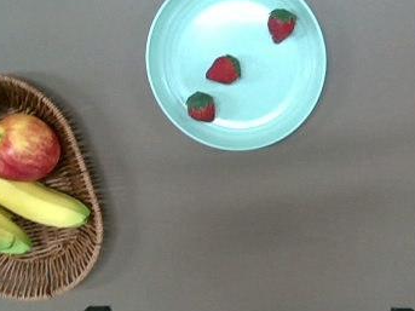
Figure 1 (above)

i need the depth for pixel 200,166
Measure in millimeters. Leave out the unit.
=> 574
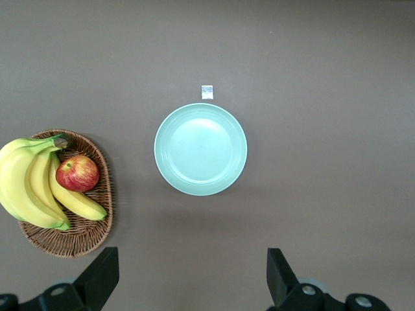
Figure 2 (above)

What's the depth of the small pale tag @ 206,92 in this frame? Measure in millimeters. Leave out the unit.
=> 546
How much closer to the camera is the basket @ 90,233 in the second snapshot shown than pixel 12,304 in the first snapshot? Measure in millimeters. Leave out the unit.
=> 101
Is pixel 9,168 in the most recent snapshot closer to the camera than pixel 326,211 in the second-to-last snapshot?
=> Yep.
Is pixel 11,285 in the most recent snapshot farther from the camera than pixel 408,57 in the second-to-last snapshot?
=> Yep.
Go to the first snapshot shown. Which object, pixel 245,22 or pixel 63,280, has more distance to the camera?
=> pixel 63,280
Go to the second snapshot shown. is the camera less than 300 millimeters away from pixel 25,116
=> Nope.
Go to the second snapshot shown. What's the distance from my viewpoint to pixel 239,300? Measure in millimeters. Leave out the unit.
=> 593
